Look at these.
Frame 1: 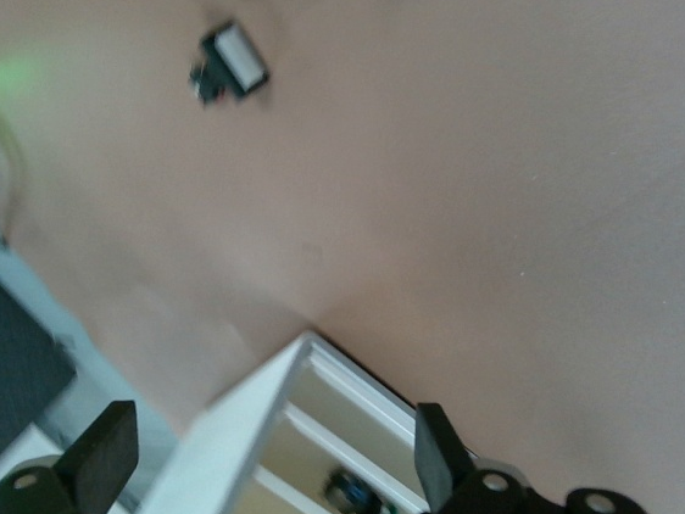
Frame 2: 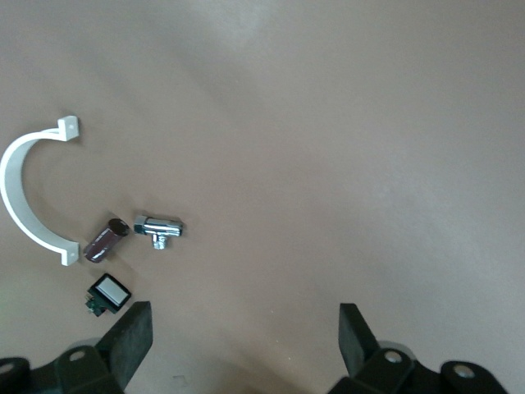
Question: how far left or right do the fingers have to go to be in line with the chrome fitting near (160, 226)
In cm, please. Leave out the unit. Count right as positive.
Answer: -12.2

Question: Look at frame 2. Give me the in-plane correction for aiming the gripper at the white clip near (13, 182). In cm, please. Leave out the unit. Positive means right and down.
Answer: [-31.8, -6.4]

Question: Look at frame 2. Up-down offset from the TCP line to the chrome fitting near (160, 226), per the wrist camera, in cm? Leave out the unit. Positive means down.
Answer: -0.8

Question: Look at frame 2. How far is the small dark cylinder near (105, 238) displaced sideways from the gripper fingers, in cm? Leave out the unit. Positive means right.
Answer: -19.4

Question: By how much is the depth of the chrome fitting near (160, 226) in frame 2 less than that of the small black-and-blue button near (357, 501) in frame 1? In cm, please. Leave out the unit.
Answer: 8.8

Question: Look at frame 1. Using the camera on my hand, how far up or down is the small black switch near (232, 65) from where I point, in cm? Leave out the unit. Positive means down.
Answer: -17.8

